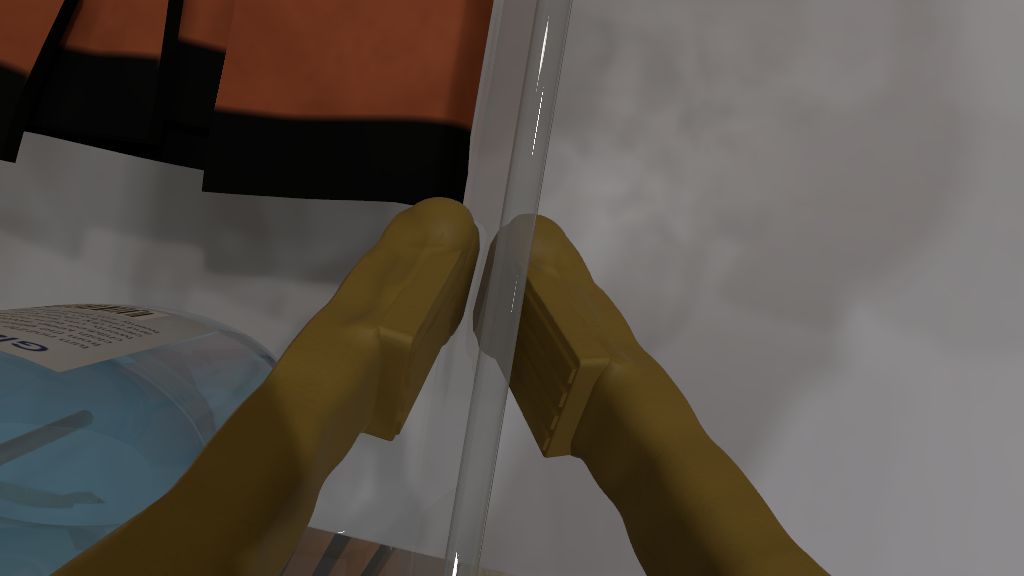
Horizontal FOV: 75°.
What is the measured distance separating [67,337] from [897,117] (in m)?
0.29

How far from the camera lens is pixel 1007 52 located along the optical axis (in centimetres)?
27.6

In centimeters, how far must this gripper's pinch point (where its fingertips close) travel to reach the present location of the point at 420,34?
6.0

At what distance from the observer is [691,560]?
0.08 m

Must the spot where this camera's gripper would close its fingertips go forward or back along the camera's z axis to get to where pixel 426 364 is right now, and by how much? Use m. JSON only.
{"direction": "back", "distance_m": 0.024}

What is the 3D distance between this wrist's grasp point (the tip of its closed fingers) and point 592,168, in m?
0.14

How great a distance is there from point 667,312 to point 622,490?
176 millimetres

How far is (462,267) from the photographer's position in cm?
11.9

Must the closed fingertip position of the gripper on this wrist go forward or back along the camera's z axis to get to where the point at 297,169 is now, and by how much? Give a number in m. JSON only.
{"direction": "forward", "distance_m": 0.024}

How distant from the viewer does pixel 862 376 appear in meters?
0.28

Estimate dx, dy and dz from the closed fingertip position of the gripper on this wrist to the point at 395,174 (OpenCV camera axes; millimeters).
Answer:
(-20, -22, 20)

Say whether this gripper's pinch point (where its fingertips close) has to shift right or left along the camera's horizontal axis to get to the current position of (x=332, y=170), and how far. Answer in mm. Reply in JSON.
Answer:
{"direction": "left", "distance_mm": 35}

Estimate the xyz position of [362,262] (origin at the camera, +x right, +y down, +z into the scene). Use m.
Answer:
(-0.025, -0.004, 0.109)

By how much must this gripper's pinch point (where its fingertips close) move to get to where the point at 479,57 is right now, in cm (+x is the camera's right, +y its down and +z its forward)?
(0.0, -5.1, 2.6)

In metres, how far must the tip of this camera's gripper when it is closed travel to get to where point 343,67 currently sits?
0.06

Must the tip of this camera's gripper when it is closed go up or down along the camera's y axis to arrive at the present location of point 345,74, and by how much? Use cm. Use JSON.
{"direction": "up", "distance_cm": 4.7}

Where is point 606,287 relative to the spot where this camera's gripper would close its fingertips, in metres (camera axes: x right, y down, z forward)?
(0.045, 0.004, 0.129)

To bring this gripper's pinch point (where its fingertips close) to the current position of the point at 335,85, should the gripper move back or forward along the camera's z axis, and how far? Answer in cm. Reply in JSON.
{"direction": "forward", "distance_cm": 2.4}

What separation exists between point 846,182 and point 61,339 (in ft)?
0.89

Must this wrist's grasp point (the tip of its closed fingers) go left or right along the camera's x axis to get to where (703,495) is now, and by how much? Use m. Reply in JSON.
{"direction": "right", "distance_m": 0.032}
